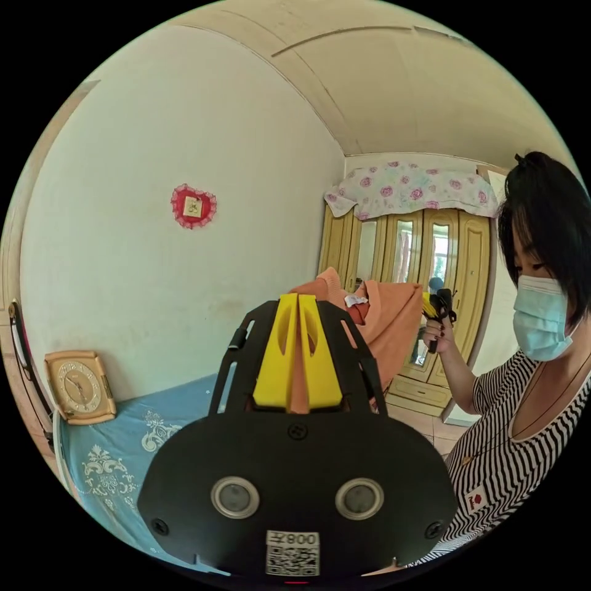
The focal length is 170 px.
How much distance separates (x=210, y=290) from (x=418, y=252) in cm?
177.8

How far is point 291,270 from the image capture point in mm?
1587

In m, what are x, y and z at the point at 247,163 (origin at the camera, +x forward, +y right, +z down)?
(0.940, -0.347, -0.946)

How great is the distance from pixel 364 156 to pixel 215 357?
123.33 inches

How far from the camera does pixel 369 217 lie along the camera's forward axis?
153.3cm

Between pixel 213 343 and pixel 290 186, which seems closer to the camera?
pixel 213 343

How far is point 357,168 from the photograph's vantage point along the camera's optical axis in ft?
5.138

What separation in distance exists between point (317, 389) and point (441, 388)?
206.0cm

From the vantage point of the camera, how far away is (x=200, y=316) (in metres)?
0.938

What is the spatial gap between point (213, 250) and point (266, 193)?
0.609m

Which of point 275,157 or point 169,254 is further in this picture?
point 275,157

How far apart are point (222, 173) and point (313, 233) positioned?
44.65 inches

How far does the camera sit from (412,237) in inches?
54.86

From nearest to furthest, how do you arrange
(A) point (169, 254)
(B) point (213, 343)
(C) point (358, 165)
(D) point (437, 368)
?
(A) point (169, 254), (B) point (213, 343), (D) point (437, 368), (C) point (358, 165)

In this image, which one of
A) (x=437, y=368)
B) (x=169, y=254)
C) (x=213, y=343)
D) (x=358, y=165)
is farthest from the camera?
(x=358, y=165)

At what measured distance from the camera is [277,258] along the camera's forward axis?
1.411 meters

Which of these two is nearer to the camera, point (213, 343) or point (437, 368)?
point (213, 343)

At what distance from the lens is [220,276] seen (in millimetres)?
1006

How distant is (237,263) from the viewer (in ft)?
3.582

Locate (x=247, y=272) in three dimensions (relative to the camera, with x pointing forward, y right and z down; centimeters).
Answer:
(117.4, -35.8, -20.1)

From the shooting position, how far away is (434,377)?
1295 millimetres

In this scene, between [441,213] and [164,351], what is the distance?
2.429 metres

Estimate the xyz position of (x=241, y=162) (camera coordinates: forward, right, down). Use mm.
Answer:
(901, -378, -927)
